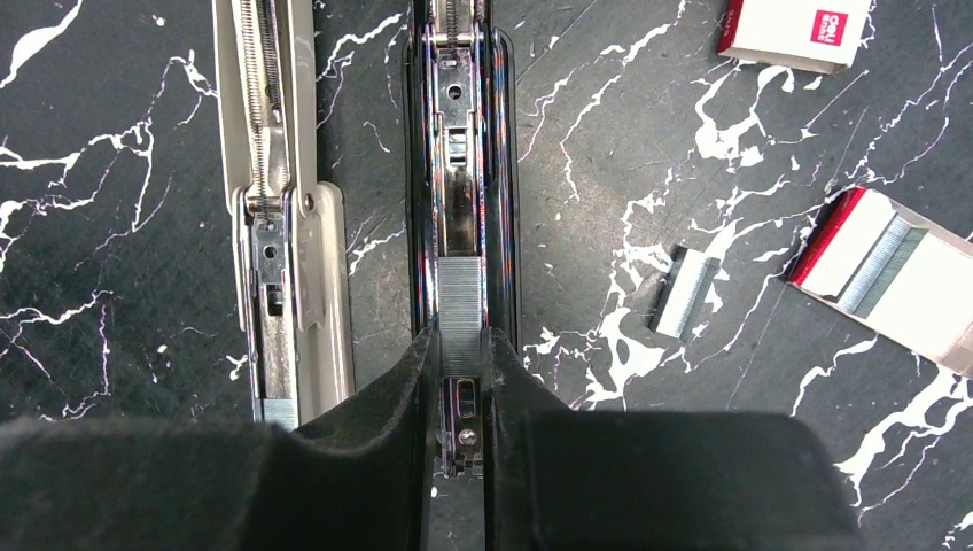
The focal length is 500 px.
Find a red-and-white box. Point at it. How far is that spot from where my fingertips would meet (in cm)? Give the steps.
Where the fingertips would meet: at (461, 339), depth ≈ 14.9 cm
Red-and-white box: at (795, 33), depth ≈ 15.4 cm
Ahead = object depth − fingertip depth = 15.4 − 14.9 = 0.5 cm
Right of the fingertips ≈ 10.4 cm
Down from the fingertips ≈ -9.5 cm
Total distance = √(ahead² + right² + down²) = √(0.5² + 10.4² + (-9.5)²) = 14.1 cm
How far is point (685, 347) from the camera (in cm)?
18.6
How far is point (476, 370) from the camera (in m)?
0.15
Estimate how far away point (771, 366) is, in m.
0.19
